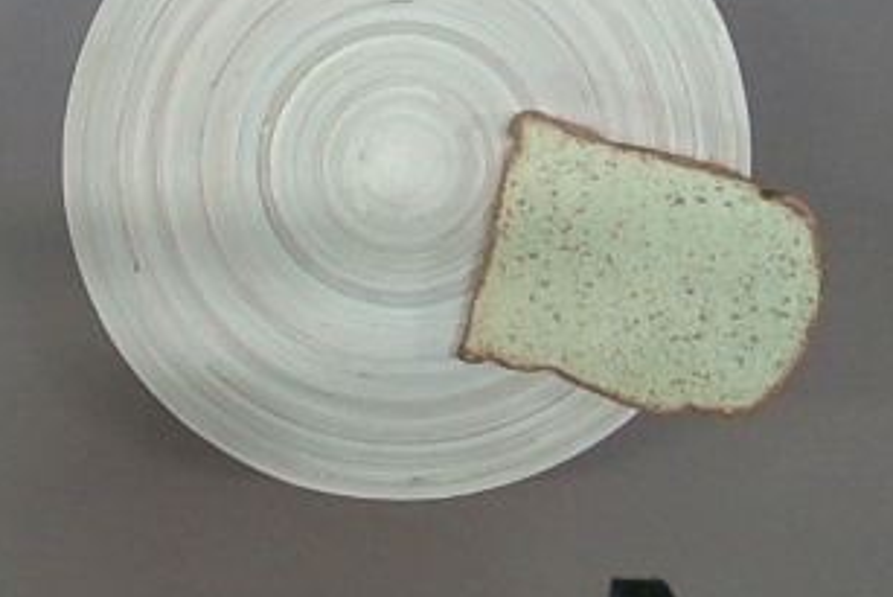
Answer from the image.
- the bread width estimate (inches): 5.4
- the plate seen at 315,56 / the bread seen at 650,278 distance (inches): 6.9
